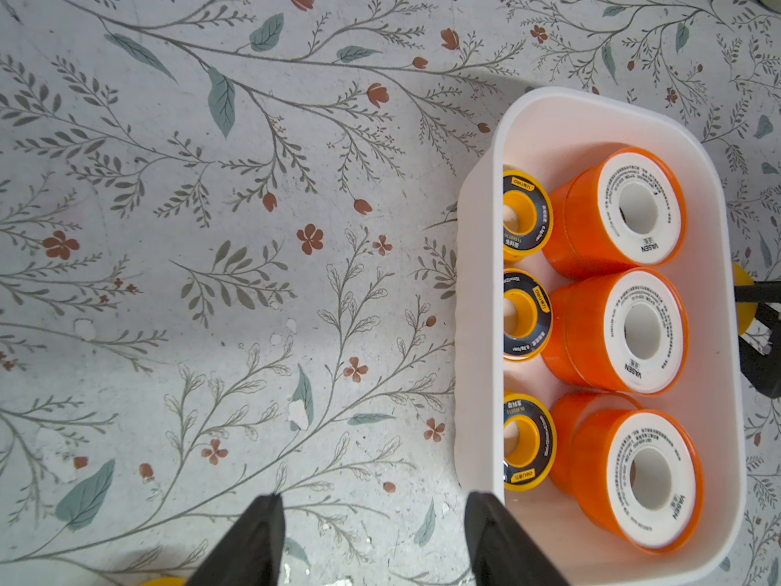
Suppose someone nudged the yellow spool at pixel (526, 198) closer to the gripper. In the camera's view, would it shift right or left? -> left
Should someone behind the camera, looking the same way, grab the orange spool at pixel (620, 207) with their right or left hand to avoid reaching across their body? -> right
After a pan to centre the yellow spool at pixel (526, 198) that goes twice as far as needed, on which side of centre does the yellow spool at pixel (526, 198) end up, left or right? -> left
